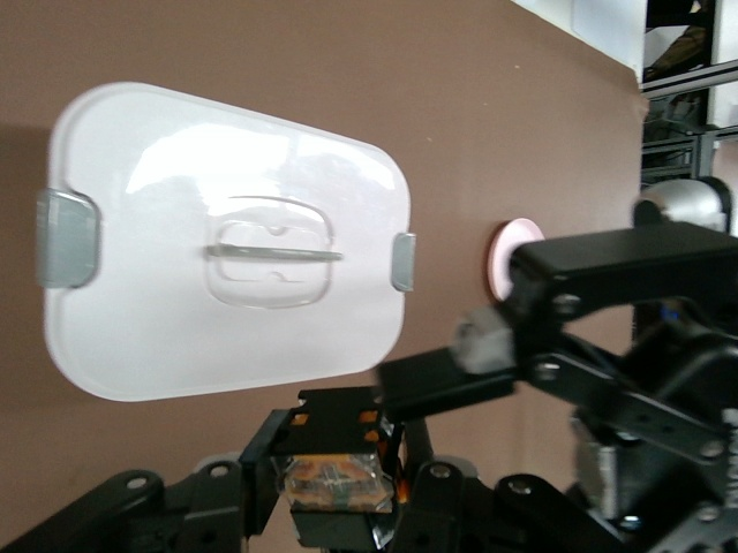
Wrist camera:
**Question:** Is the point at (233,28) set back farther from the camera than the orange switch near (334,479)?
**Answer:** Yep

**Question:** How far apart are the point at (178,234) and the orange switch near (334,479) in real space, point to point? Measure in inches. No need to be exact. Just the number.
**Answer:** 11

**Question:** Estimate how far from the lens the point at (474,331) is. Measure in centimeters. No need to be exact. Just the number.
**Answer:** 14

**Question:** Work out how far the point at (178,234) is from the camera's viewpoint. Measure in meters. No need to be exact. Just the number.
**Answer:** 0.34

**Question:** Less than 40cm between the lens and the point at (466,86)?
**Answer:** Nope

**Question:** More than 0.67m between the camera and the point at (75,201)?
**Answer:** Nope

